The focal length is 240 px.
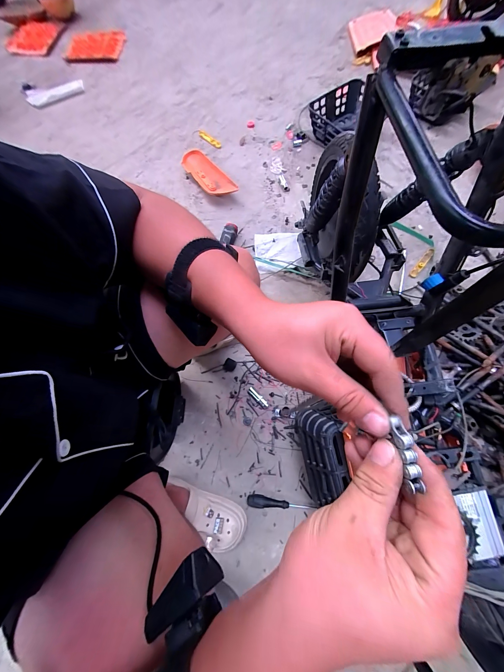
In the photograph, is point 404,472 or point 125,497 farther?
point 125,497

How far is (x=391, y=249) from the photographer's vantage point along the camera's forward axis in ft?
2.034

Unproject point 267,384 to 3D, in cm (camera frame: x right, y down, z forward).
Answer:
(5.1, 15.9, 79.1)

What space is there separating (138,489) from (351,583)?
0.324 m

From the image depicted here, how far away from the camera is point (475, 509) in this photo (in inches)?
16.24

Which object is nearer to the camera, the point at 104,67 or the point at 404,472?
the point at 404,472

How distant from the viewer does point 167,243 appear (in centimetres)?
25.9

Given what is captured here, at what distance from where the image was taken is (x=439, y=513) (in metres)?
0.134

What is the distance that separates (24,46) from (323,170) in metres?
2.071

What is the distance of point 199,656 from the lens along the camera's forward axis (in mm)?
159

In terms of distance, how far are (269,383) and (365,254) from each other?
1.534 feet

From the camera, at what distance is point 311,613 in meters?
0.131

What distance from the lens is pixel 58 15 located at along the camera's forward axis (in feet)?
4.350

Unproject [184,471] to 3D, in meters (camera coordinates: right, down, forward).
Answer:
(-0.206, 0.411, 0.727)

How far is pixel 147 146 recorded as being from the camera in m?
1.139

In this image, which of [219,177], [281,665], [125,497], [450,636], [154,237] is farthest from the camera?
[219,177]

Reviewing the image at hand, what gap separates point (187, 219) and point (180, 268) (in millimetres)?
63

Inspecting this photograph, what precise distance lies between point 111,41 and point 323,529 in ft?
7.012

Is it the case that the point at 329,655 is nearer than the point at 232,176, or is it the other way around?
the point at 329,655

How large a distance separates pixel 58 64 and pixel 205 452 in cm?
213.0

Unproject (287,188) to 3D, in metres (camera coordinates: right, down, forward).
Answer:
(0.153, -0.645, 1.039)

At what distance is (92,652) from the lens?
0.717ft

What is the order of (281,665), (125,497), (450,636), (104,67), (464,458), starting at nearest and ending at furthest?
(450,636), (281,665), (125,497), (464,458), (104,67)
